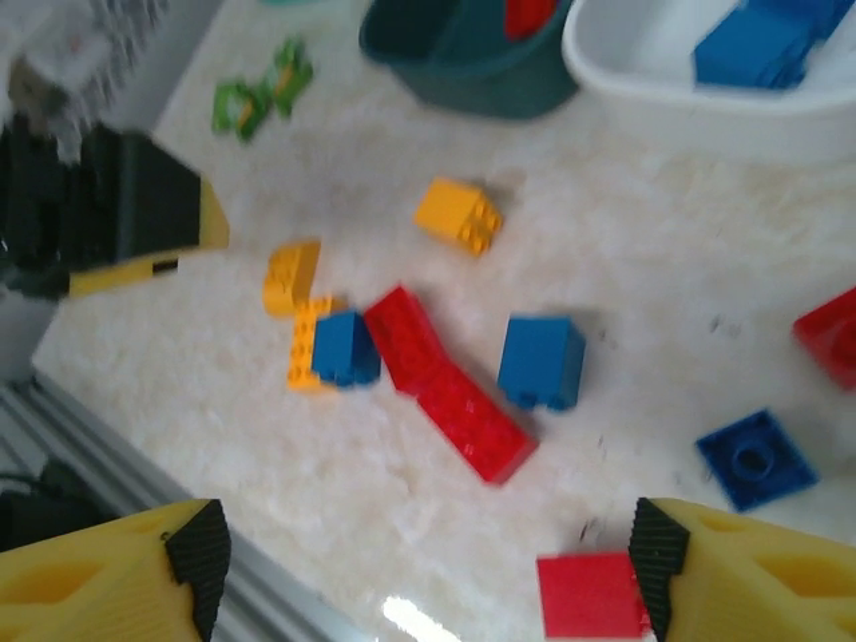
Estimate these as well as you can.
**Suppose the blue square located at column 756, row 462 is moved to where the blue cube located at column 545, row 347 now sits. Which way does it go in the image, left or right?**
left

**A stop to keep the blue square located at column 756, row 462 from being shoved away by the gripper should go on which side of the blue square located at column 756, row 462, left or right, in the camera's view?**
right

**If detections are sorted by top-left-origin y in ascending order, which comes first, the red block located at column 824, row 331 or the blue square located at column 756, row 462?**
the red block

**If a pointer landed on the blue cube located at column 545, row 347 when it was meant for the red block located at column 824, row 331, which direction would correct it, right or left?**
right

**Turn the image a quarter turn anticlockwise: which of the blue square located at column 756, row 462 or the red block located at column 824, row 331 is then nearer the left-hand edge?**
the red block

